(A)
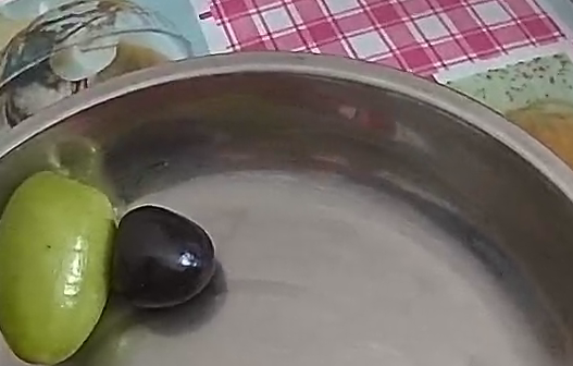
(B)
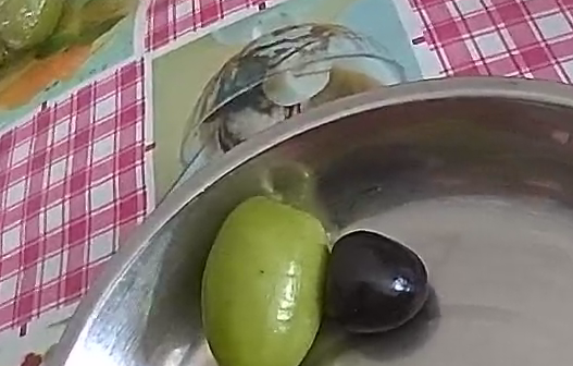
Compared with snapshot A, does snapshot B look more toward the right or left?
Left.

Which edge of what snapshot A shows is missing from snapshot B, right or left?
Right.

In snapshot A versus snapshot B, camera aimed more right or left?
Right.

